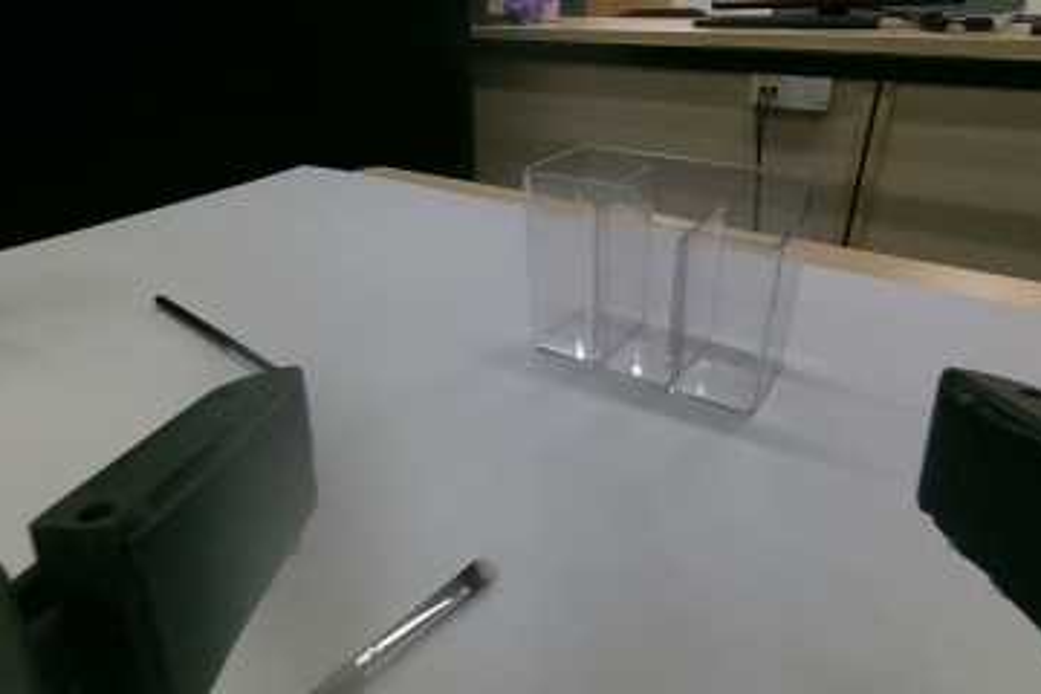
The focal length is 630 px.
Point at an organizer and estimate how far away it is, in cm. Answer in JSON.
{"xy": [666, 235], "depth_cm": 27.5}
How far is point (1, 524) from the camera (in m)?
0.244
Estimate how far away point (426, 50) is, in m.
1.361
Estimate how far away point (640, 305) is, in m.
0.299
